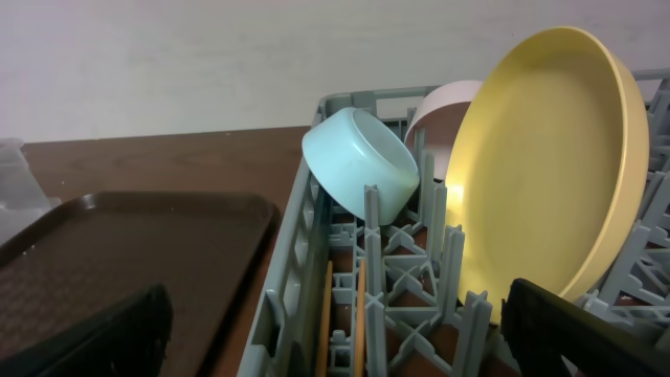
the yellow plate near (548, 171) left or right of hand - Right
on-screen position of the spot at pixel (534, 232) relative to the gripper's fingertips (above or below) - Above
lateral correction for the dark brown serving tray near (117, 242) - Left
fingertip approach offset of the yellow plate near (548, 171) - 13.0 cm
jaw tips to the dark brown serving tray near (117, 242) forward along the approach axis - 24.8 cm
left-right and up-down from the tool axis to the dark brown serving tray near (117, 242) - 24.5 cm left, 14.5 cm down
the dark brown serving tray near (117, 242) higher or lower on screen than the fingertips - Higher
